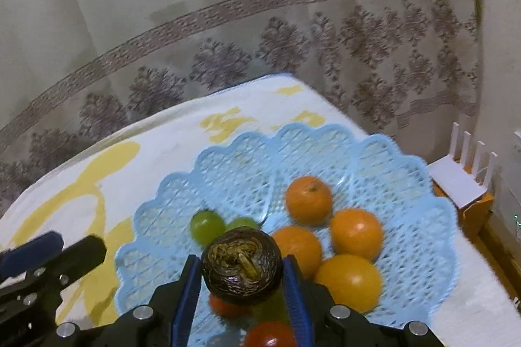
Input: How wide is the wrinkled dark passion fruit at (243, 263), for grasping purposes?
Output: 1.5in
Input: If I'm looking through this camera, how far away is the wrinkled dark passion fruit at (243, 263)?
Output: 4.4in
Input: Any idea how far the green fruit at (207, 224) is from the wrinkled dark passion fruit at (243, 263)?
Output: 3.6in
